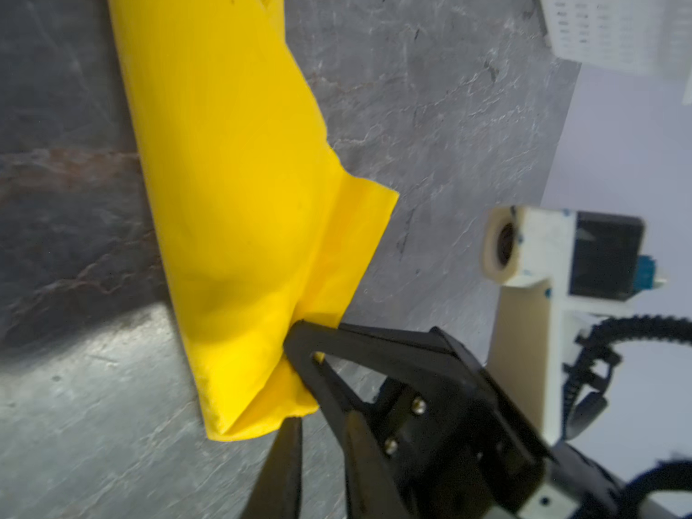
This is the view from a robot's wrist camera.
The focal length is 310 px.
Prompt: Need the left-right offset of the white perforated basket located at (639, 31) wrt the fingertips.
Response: right 22.3 centimeters

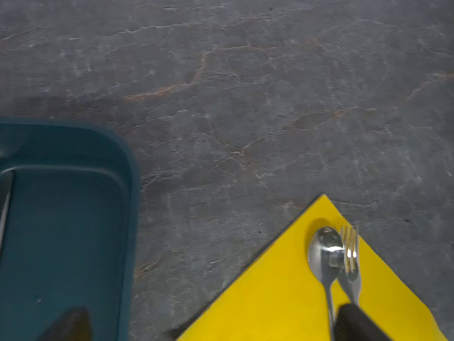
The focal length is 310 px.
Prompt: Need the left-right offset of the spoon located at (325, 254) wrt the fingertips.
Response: right 10.9 centimeters

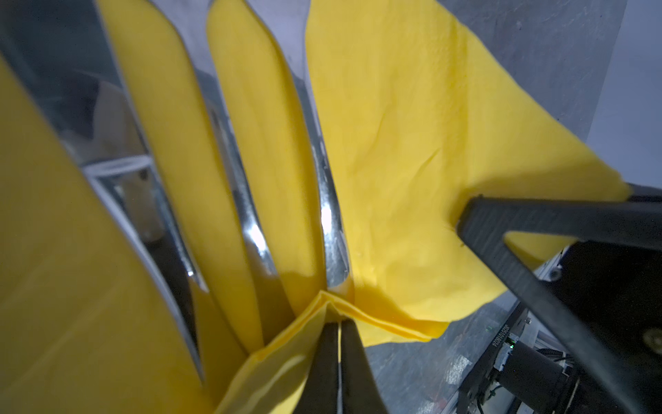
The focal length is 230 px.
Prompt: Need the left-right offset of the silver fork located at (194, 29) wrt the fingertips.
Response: left 3.0 centimeters

